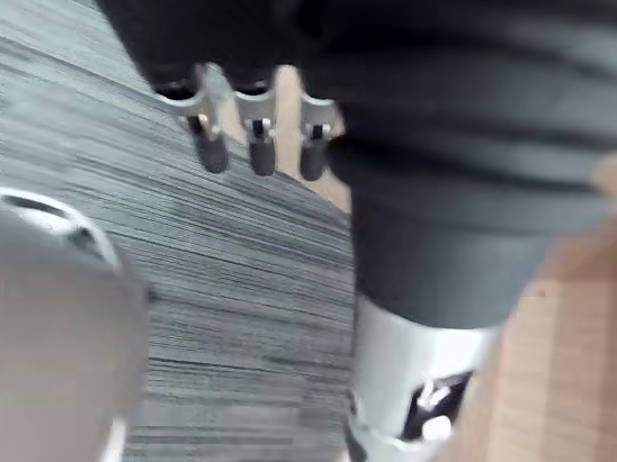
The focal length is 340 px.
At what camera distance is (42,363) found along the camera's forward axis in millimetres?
99

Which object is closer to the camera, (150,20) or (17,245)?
(150,20)

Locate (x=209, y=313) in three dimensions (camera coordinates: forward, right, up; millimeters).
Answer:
(575, -170, -141)

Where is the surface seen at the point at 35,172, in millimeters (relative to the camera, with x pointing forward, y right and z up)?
(493, -395, 84)

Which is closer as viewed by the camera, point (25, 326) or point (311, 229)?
point (25, 326)

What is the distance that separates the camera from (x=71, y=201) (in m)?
0.51

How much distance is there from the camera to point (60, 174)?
1.661 feet

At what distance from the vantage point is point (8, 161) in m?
0.48

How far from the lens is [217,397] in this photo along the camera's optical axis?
1.847 ft

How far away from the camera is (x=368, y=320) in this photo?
0.08 m

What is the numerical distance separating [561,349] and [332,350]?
45.7 cm

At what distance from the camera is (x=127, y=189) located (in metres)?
0.55

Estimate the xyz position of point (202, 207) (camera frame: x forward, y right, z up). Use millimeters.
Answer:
(592, -185, 41)

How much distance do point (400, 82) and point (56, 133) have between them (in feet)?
2.03

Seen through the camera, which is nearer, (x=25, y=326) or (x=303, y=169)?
(x=25, y=326)

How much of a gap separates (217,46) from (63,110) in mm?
594

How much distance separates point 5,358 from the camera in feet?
0.29

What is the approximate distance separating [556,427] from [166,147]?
0.89 metres

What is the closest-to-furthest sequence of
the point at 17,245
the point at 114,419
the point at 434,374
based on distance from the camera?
the point at 434,374 < the point at 17,245 < the point at 114,419

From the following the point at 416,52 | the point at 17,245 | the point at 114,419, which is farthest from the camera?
the point at 114,419

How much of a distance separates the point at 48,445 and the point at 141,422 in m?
0.51

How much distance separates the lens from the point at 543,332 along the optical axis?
2.342ft

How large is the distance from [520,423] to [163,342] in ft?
2.39
